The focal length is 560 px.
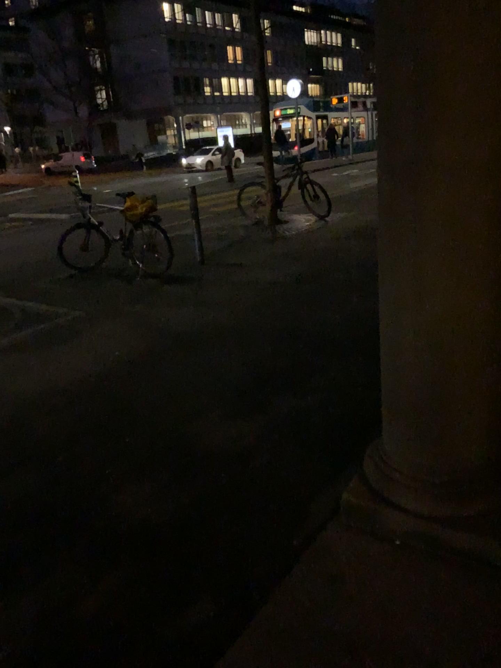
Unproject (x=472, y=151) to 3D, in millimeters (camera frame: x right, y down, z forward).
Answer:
(623, -490, 1557)

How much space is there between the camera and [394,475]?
1989mm

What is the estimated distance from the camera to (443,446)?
1885 mm

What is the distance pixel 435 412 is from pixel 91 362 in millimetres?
2792

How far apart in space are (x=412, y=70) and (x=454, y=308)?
69cm

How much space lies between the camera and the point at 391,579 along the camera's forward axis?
5.92 feet

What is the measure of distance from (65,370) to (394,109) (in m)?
3.02

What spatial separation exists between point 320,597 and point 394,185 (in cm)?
131

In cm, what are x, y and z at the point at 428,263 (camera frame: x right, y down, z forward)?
(54, -19, 169)

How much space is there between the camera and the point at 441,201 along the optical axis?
1.61 m

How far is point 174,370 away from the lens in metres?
3.72

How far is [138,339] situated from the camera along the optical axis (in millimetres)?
4387

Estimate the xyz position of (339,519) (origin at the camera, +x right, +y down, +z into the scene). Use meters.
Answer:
(0.34, 0.73, 2.10)

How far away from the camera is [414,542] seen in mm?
1913

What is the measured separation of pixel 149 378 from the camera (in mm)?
3648

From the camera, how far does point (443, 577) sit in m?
1.79
